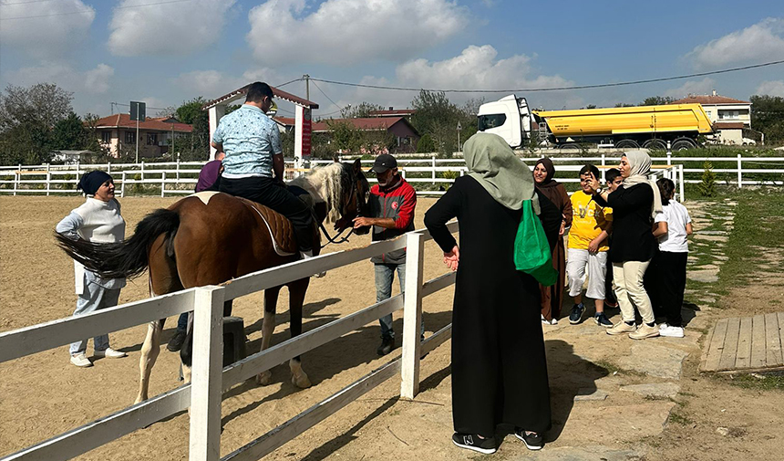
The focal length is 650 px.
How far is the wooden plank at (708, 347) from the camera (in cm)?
561.3
